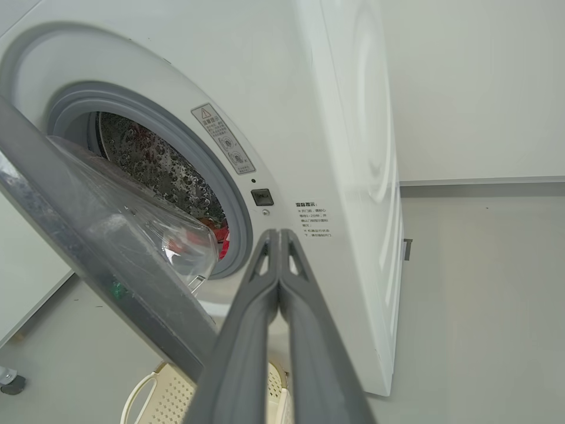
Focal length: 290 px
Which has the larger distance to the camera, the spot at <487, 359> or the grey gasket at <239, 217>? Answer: spot at <487, 359>
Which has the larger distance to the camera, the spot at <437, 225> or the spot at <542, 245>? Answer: spot at <437, 225>
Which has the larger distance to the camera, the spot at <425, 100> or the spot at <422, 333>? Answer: spot at <425, 100>
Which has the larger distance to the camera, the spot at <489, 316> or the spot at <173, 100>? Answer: spot at <489, 316>
